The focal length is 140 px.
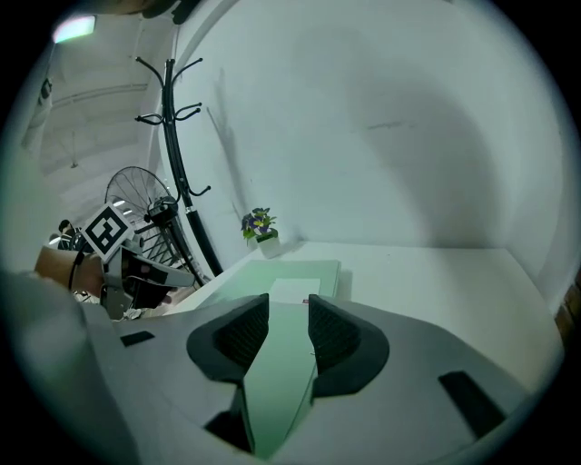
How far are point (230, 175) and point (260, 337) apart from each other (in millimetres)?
652

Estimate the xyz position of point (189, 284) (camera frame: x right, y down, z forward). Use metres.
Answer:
(-0.151, 0.082, 0.170)

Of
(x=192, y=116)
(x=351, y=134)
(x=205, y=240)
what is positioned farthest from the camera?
(x=192, y=116)

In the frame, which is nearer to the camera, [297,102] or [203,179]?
[297,102]

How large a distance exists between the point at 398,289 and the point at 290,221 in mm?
377

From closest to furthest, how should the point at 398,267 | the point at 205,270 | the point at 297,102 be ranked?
the point at 398,267 → the point at 297,102 → the point at 205,270

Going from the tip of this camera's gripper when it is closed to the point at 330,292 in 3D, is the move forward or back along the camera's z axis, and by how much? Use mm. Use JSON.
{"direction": "forward", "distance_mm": 86}

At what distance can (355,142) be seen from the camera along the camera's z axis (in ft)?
0.927

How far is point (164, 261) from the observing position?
243.1 cm

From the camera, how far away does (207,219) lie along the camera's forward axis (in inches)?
35.70

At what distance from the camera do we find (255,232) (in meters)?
0.380

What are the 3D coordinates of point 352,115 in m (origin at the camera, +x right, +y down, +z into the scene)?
(0.149, -0.275, 0.257)

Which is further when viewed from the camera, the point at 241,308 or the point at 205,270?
the point at 205,270

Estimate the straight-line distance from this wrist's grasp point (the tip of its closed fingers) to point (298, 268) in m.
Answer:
0.169

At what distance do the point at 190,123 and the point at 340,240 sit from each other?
3.625 ft

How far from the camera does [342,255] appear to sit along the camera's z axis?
1.141 feet

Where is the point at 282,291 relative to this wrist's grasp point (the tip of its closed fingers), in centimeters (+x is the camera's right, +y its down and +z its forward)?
(-0.7, 5.2, 11.7)

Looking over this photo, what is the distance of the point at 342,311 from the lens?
0.258ft

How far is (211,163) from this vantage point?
2.084 feet

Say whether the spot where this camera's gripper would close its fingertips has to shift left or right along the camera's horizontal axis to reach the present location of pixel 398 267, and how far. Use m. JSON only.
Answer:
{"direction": "right", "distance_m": 0.240}

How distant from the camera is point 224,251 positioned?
3.043 ft

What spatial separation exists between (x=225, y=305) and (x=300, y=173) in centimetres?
39.2

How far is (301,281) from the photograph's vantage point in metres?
0.235

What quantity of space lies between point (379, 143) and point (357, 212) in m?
0.179

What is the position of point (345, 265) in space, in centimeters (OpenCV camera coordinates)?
(13.1, 8.6, 31.2)

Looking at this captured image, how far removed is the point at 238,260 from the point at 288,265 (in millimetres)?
667

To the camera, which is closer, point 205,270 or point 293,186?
point 293,186
